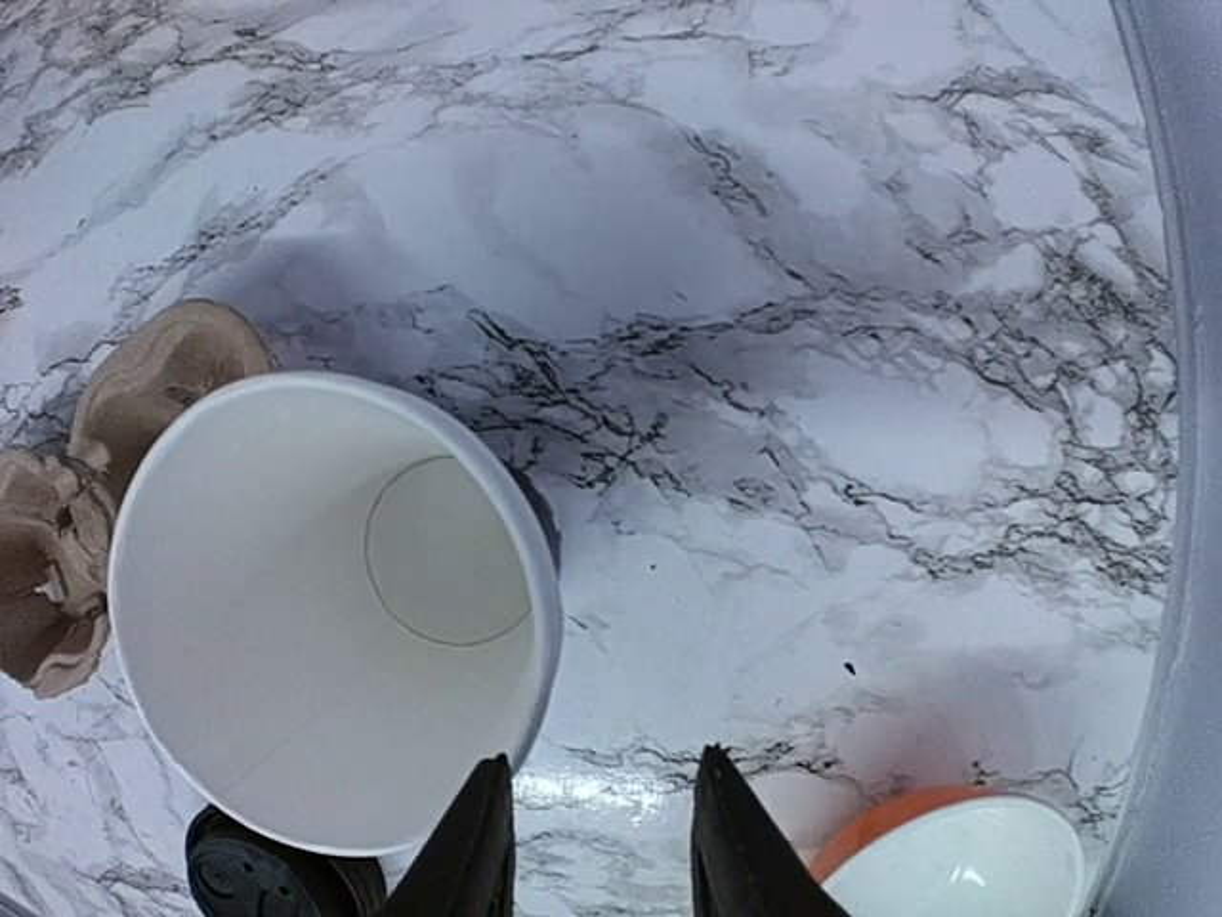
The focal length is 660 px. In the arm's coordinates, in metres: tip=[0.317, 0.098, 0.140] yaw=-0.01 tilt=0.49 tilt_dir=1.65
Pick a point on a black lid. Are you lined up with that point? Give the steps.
Black lid: pixel (243, 874)
Where the gripper would land: (615, 615)
Gap right in the picture: about -0.144 m
Gap up in the picture: about -0.106 m
Picture right, in the arm's axes = (cos(yaw), sin(yaw)) = (cos(-0.01), sin(-0.01)) = (1.000, -0.010)
Picture up, in the arm's axes = (-sin(yaw), cos(yaw)) = (0.010, 1.000)
Move = gap right * picture right + gap up * picture up = -0.144 * (1.000, -0.010) + (-0.106) * (0.010, 1.000) = (-0.145, -0.105) m
Goal = tip + move = (0.317, 0.098) + (-0.145, -0.105) = (0.172, -0.007) m
Length of the move = sqrt((-0.145)^2 + (-0.105)^2) = 0.179 m
Lined up (within 0.02 m)? 0.179 >= 0.02, so no
